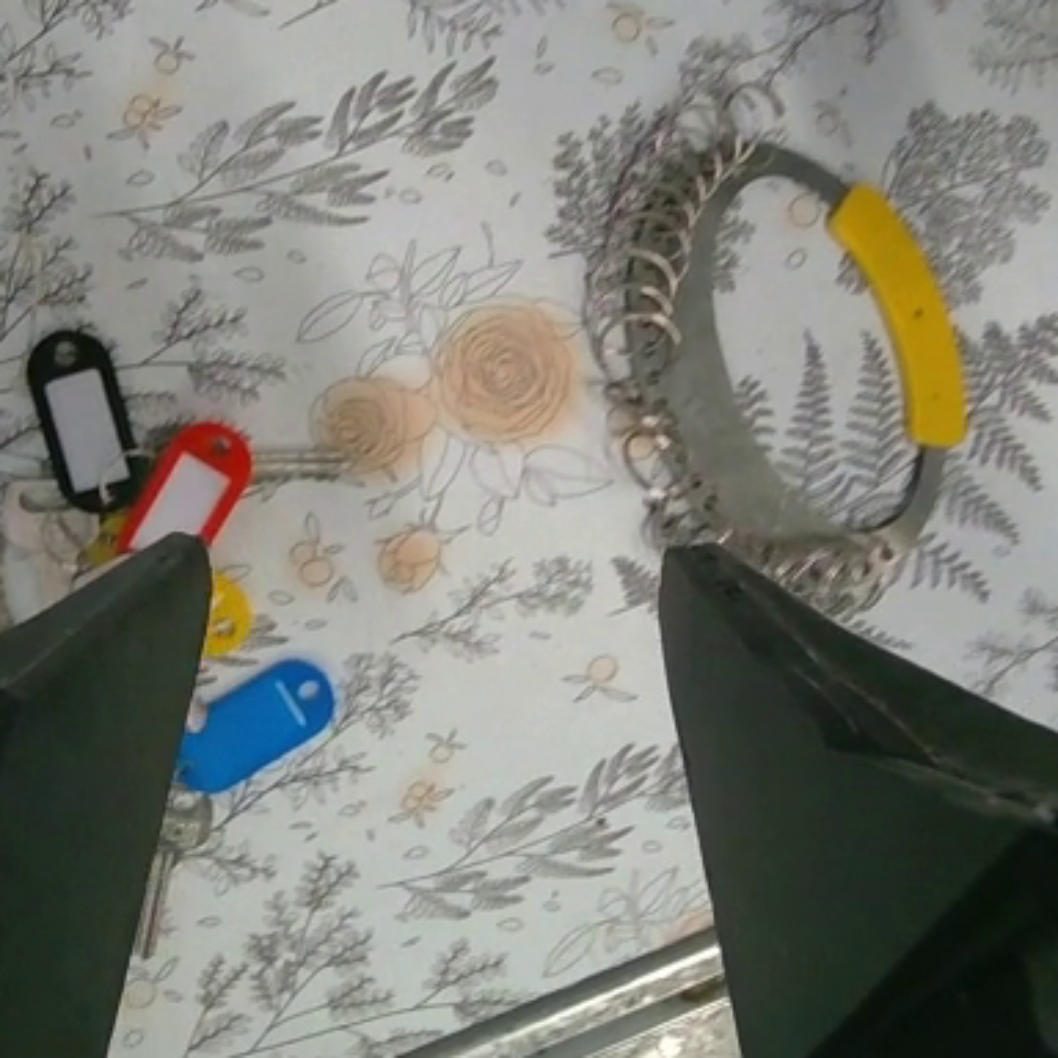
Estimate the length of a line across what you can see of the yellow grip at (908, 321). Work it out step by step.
Actual size ~ 8.1 cm
Edges: (858, 186), (954, 444)
Apparent size = sqrt((954 - 858)**2 + (444 - 186)**2) = 275 px
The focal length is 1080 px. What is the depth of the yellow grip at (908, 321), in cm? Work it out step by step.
Distance from the camera = focal length * actual size / apparent size = 1080 * 8.1 / 275 = 31.8 cm
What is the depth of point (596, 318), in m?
0.30
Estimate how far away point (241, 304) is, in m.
0.28
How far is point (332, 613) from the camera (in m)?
0.30
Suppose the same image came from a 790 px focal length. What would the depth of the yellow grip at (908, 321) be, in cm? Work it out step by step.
Distance from the camera = focal length * actual size / apparent size = 790 * 8.1 / 275 = 23.3 cm
